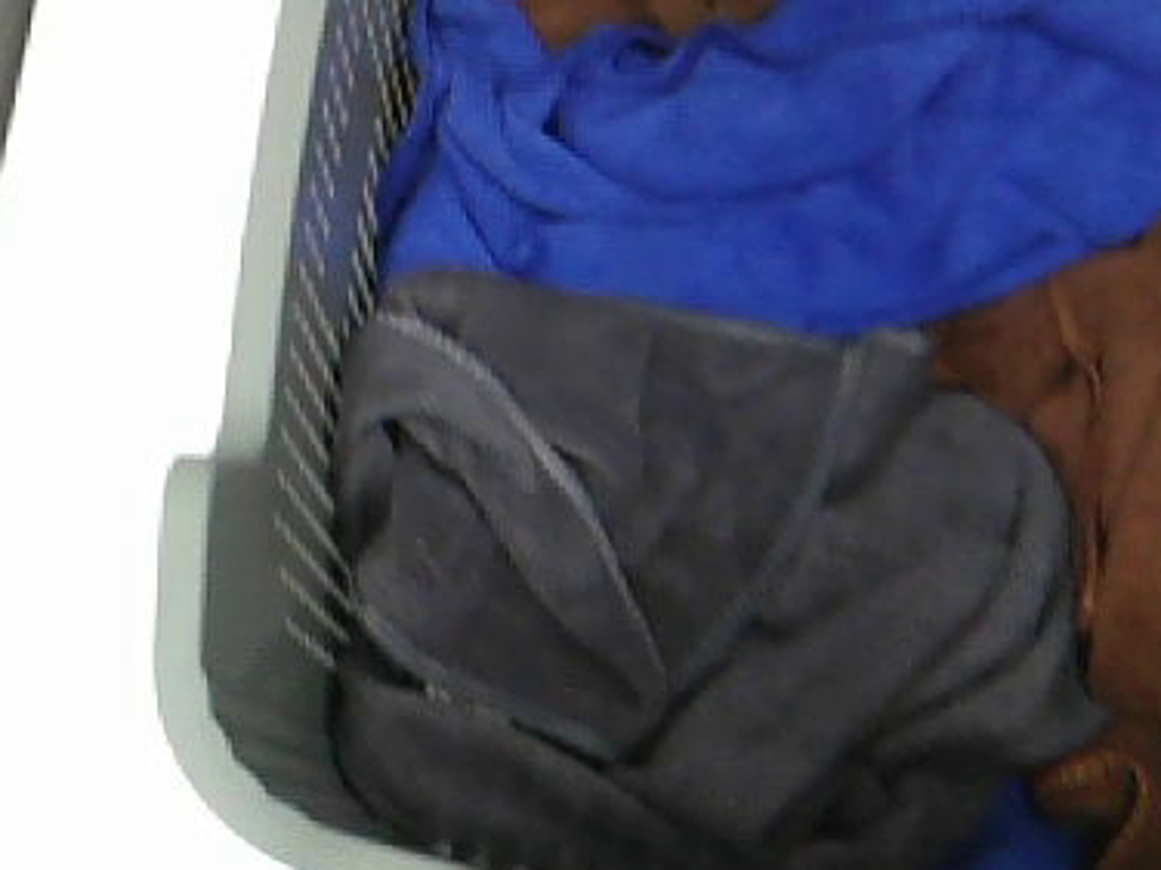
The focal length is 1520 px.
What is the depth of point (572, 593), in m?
0.398
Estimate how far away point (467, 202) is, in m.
0.437
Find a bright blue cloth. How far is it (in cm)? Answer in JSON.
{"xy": [832, 143], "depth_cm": 43.9}
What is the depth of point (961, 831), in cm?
36.7
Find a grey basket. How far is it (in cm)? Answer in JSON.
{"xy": [230, 741], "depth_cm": 27.9}
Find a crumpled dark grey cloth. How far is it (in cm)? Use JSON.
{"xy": [708, 609], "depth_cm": 40.4}
